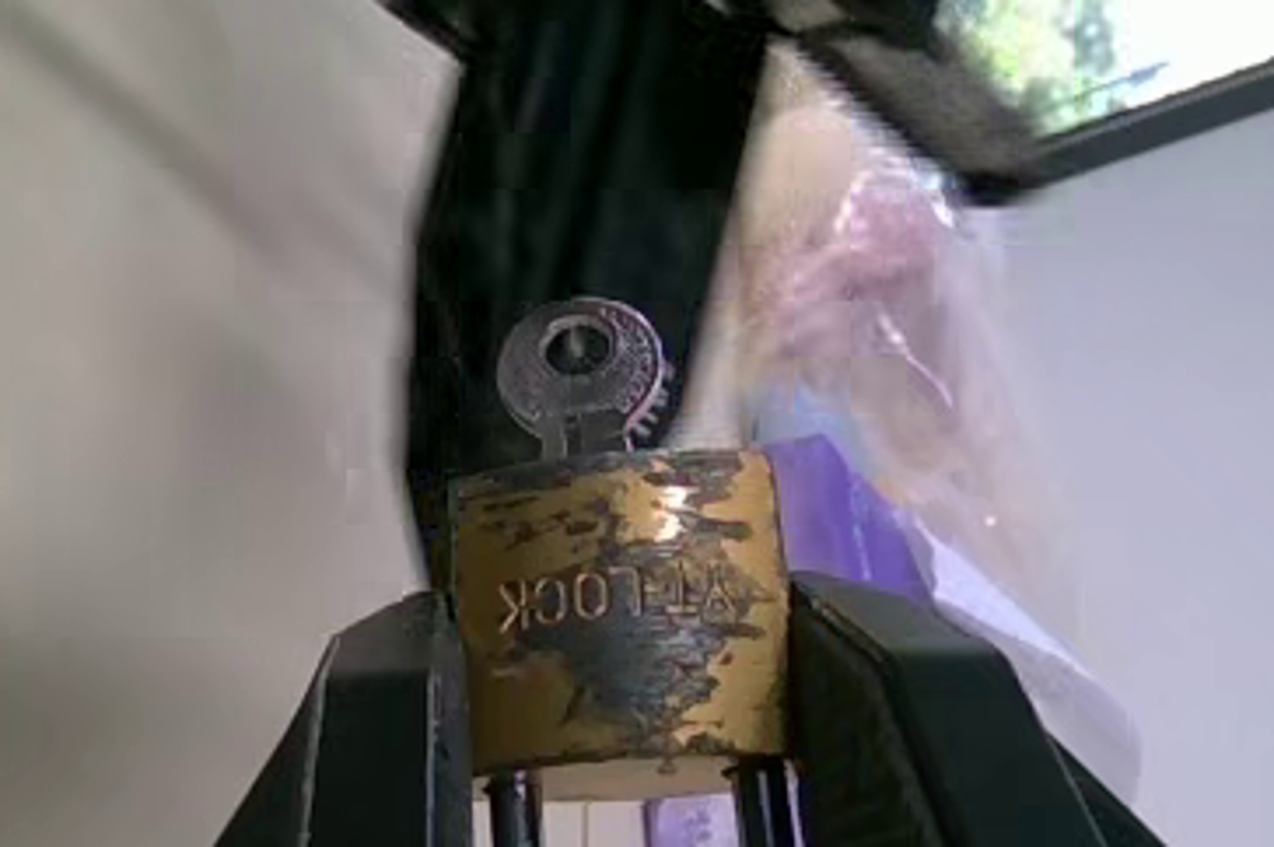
- How wide is the brass padlock located at (617,579) from the gripper's point of view (cm)? A rough figure will do.
- About 2 centimetres
- How far is the brass padlock located at (617,579) from where the picture was taken (cm)? A rough figure will do.
- About 10 centimetres
